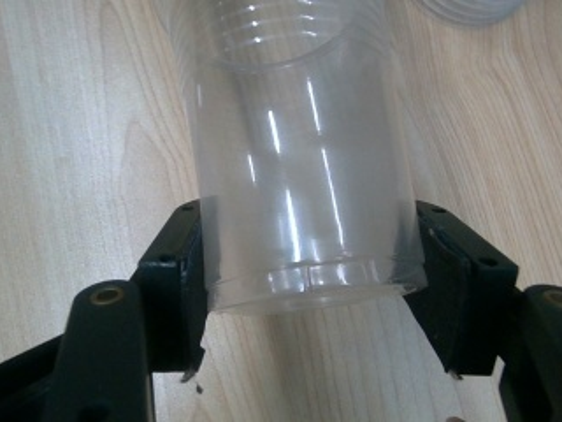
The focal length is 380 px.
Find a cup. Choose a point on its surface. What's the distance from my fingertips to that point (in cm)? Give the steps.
Where the fingertips would meet: pixel (299, 240), depth ≈ 11.2 cm
Cup: pixel (294, 108), depth ≈ 7.8 cm
Ahead = object depth - fingertip depth = 7.8 - 11.2 = -3.4 cm
Right of the fingertips ≈ -0.4 cm
Down from the fingertips ≈ -2.9 cm
Total distance = √(ahead² + right² + down²) = √((-3.4)² + (-0.4)² + (-2.9)²) = 4.5 cm
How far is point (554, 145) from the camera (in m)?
0.19
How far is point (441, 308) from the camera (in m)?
0.08
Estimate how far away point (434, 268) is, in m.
0.08
